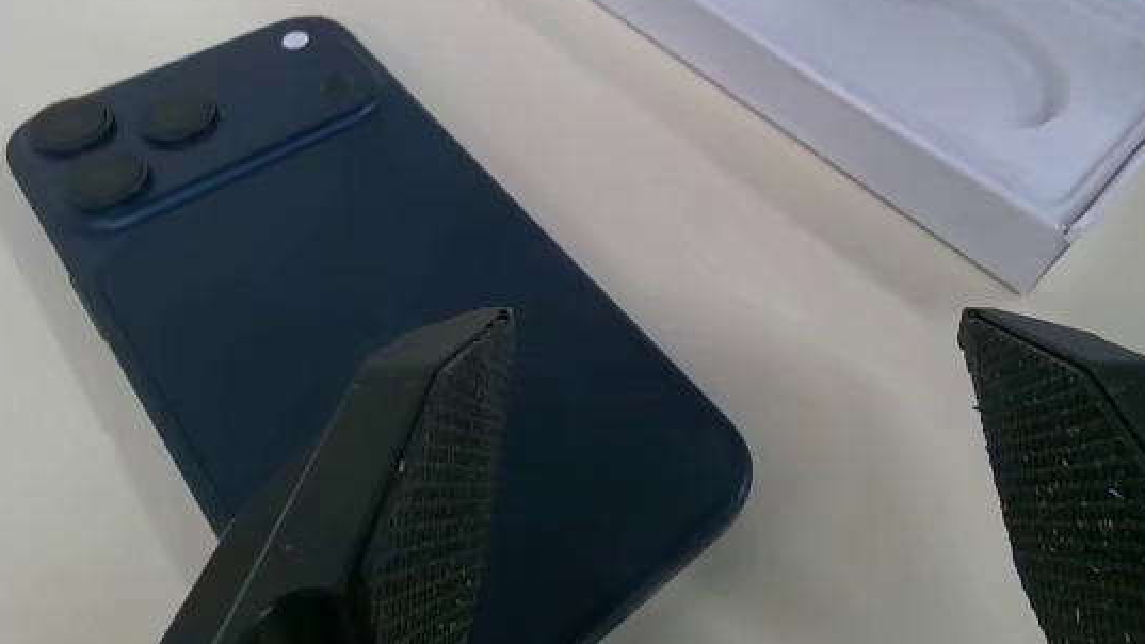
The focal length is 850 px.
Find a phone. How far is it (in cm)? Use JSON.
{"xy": [256, 210], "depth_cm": 16.4}
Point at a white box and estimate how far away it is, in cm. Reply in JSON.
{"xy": [990, 86], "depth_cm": 21.0}
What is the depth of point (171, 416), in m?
0.134
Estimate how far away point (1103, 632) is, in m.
0.072
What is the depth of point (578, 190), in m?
0.190
